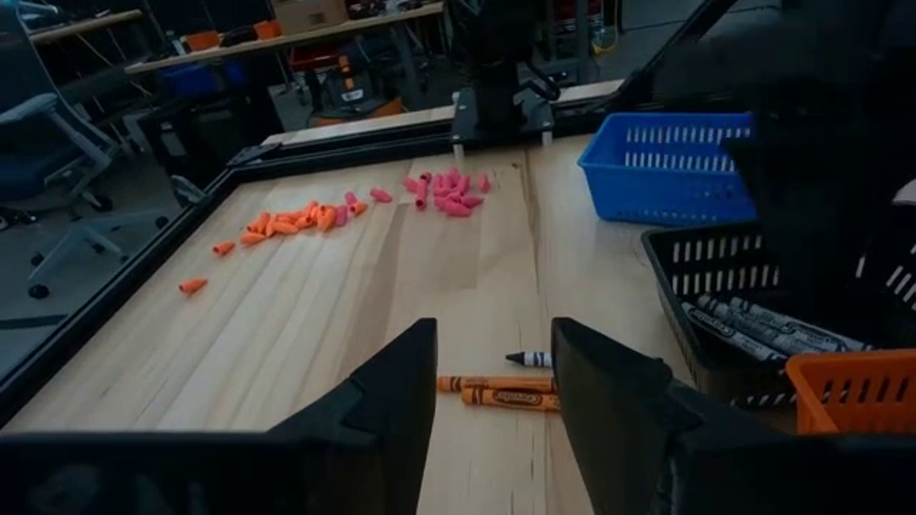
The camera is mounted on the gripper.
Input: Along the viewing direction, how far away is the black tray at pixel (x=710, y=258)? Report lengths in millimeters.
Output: The black tray at pixel (x=710, y=258) sits 290 millimetres from the camera.
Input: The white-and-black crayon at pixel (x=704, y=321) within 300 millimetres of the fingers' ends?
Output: yes
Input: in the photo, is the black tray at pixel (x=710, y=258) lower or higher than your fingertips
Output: The black tray at pixel (x=710, y=258) is higher in the photo.
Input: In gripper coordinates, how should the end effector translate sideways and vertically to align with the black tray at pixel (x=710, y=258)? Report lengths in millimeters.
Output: The in-plane displacement from the gripper axis to the black tray at pixel (x=710, y=258) amounts to 146 millimetres to the right and 41 millimetres down.
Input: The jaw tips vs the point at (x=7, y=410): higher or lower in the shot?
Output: In the shot, the jaw tips appear higher than the point at (x=7, y=410).
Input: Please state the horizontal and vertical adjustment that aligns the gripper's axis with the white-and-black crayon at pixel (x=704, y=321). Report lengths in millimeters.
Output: In the gripper's own frame, pointing the fingers straight at the white-and-black crayon at pixel (x=704, y=321) calls for a shift of 135 millimetres to the right and 72 millimetres down.
